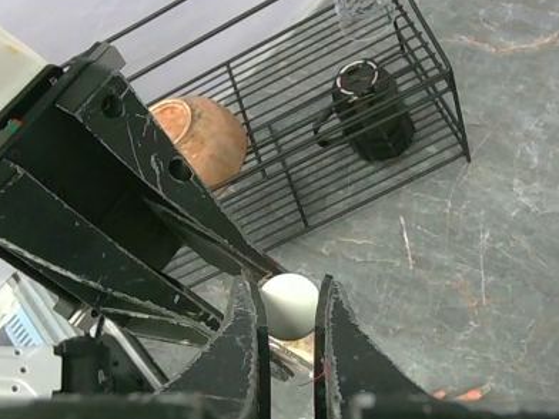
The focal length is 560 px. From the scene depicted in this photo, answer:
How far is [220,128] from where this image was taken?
581 mm

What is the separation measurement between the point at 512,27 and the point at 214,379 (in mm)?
760

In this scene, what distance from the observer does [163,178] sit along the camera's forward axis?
201mm

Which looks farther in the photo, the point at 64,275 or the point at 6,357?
the point at 6,357

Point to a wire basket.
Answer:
(322, 127)

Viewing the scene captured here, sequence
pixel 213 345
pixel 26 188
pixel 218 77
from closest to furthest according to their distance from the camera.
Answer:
pixel 213 345, pixel 26 188, pixel 218 77

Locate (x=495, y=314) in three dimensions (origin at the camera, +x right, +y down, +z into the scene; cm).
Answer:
(22.5, 10.9, 56.9)

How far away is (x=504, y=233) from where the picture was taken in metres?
0.604

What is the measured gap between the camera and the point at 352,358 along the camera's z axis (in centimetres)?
9.1

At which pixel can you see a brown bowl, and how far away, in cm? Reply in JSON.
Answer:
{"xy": [201, 137], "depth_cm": 57.0}

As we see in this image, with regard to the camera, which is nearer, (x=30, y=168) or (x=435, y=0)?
(x=30, y=168)

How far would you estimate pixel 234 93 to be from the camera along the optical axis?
33.11 inches

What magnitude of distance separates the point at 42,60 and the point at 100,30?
61.7 centimetres

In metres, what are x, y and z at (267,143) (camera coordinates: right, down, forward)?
(-0.016, -0.091, 0.773)

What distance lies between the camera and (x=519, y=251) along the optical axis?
589 mm

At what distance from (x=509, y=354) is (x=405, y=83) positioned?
373 millimetres

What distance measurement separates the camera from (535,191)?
0.611 m

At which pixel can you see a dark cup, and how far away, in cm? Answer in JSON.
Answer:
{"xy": [367, 104], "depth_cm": 62.3}

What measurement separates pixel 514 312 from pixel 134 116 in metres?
0.491

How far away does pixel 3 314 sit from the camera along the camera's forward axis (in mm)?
831
